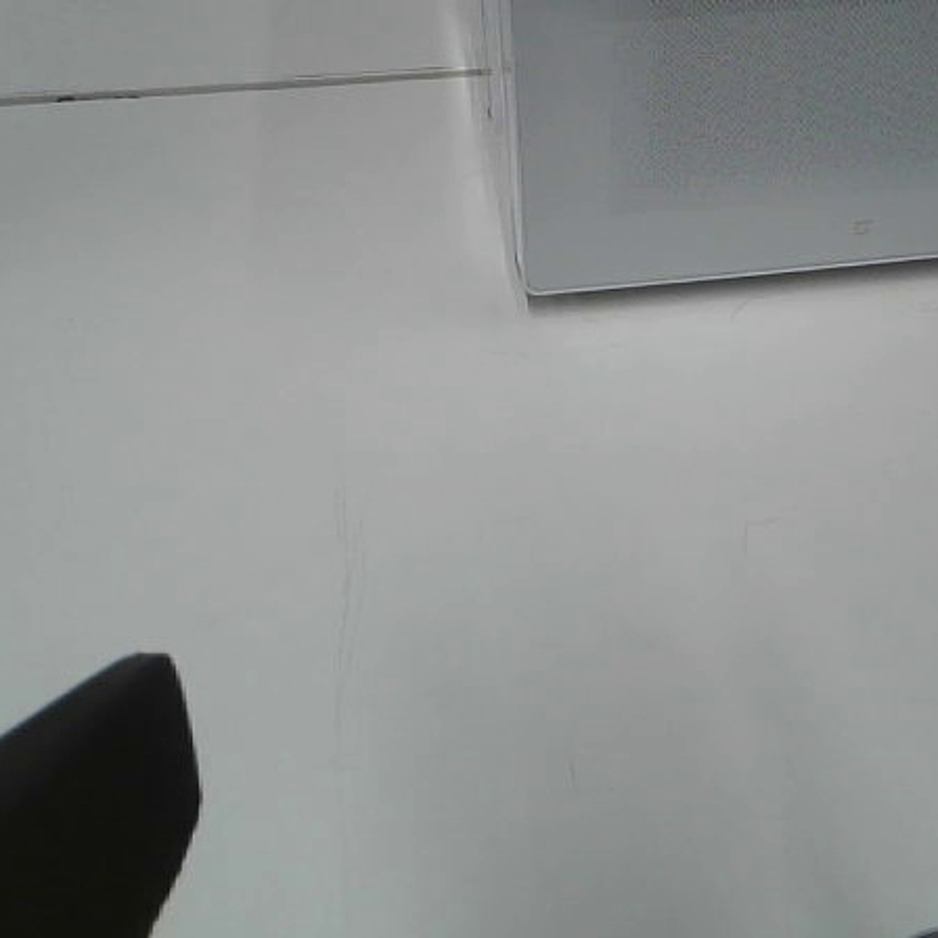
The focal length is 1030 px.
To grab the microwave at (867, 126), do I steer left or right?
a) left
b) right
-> b)
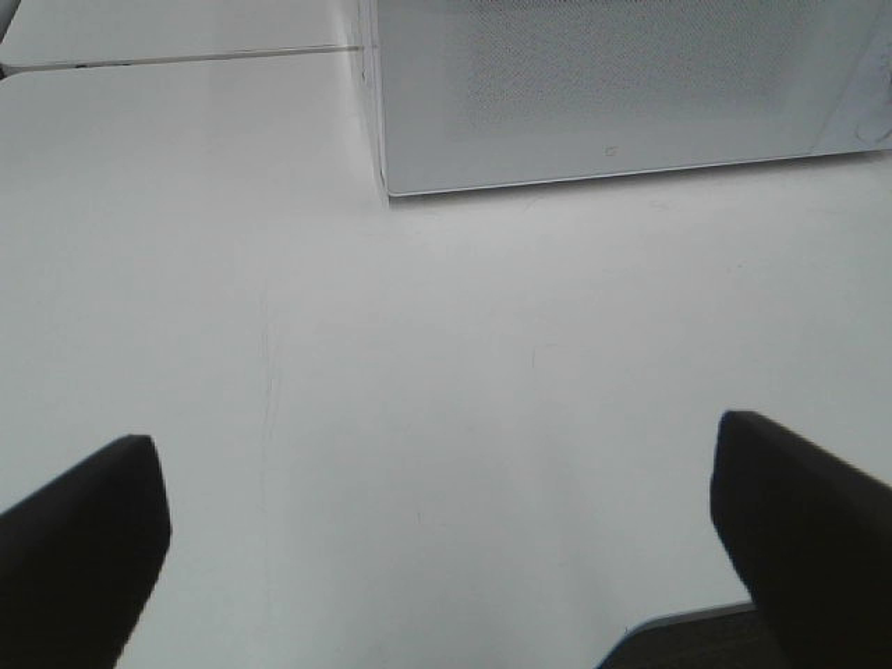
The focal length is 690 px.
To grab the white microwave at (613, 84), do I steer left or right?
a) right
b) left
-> a)
